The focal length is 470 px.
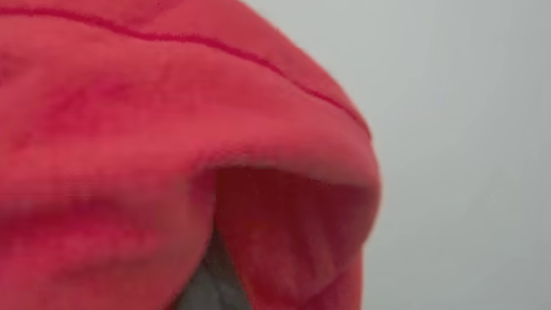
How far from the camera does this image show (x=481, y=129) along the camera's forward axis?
0.49 metres

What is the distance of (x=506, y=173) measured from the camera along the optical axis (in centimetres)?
49.9

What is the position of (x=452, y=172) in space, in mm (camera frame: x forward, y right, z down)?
(514, 167, 16)

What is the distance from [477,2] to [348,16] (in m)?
0.11

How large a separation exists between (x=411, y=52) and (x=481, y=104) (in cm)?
7.7

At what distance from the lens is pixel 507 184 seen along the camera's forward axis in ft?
1.65

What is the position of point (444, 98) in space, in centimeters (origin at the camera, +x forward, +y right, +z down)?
(49.5, 15.6, -5.6)

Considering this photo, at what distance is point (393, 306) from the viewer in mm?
581

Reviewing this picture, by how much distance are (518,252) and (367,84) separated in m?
0.21

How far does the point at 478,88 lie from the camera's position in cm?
48.4

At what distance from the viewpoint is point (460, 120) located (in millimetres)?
497

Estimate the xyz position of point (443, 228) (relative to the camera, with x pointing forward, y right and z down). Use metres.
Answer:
(0.535, 0.164, 0.074)

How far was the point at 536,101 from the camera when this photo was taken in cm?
47.3

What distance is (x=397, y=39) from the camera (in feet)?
1.61

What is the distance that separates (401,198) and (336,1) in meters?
0.22

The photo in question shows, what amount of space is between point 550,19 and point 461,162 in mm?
146

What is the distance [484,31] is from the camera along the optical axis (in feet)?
1.53

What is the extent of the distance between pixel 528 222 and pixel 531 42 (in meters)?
0.17
